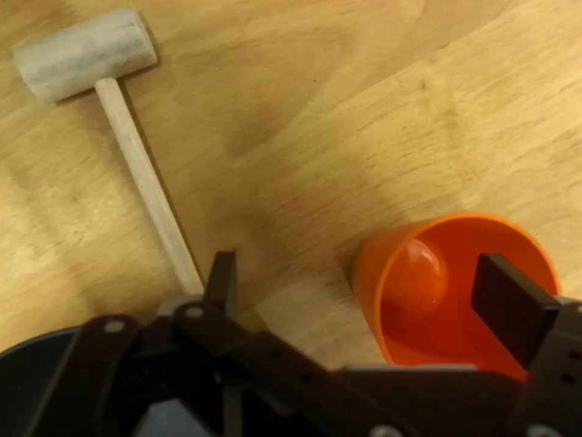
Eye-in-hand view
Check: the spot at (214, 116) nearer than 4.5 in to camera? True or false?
false
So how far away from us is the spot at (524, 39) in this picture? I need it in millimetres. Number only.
265
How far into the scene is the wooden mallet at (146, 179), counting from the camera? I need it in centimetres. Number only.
23.2
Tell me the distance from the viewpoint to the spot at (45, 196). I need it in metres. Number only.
0.240
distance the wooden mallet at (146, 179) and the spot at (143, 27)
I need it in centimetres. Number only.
7.9
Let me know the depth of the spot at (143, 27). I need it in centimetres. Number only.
23.1
